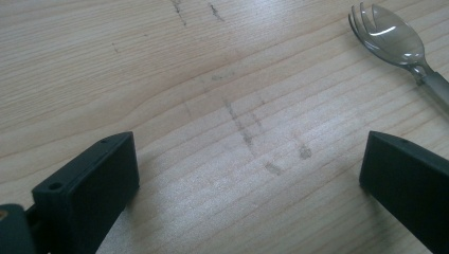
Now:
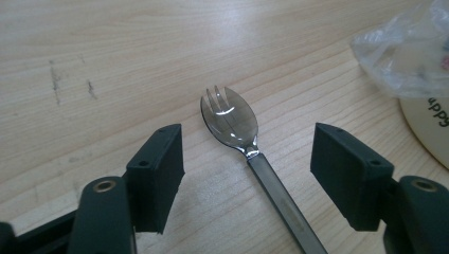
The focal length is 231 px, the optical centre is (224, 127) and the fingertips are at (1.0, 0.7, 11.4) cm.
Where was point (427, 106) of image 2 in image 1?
out of view
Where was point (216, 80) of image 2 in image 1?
[350, 3]
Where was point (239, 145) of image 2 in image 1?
[405, 63]
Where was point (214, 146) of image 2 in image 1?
[368, 68]
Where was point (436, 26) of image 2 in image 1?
out of view
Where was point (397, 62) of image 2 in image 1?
out of view
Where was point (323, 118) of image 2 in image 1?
out of view
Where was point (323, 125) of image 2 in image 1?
out of view
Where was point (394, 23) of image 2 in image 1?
out of view
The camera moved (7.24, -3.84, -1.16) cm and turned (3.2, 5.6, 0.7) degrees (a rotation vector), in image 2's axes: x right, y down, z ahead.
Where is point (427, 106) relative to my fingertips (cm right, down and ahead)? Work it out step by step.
In image 1: out of view, so can't triangulate
Depth ≈ 15.1 cm
Right of the camera = (x - centre x) * depth / focal length = (427 - 224) * 15.1 / 231 = 13.3 cm
Down from the camera = (y - centre y) * depth / focal length = (106 - 127) * 15.1 / 231 = -1.4 cm
From the fingertips = (right, down, depth) - fingertips = (13.3, -1.4, 15.1) - (1.0, 0.7, 11.4) = (12.3, -2.1, 3.7) cm
Would the fingertips close on that exact spot? no
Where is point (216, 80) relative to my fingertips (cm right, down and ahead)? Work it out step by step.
In image 1: (350, 3)
Lens distortion: small
Without the rotation = (350, 3) rotated by (-3.2, -5.6, -0.7) degrees = (318, 23)
Disparity in x = 318 - 216 = 102 px
Pixels from centre = 318 - 224 = 94 px
Depth = (focal length * move right - pixels from centre * move ahead) / disparity = (231 * 7.24 - 94 * (-1.16)) / 102 = (1672.44 - (-109.04)) / 102 = 1781.48 / 102 = 17.5 cm
Right of the camera = (x - centre x) * depth / focal length = (216 - 224) * 17.5 / 231 = -0.6 cm
Down from the camera = (y - centre y) * depth / focal length = (80 - 127) * 17.5 / 231 = -3.6 cm
From the fingertips = (right, down, depth) - fingertips = (-0.6, -3.6, 17.5) - (1.0, 0.7, 11.4) = (-1.6, -4.3, 6.1) cm
Would the fingertips close on that exact spot? no
